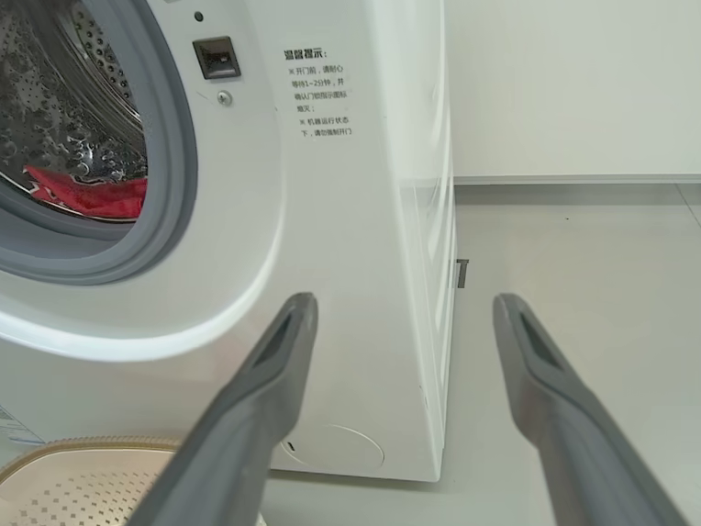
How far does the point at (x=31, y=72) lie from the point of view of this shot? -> 61.9 centimetres.
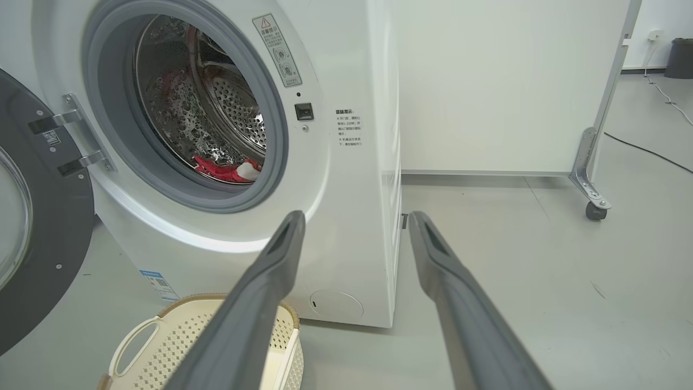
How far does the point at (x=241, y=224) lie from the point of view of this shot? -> 45.7 centimetres.
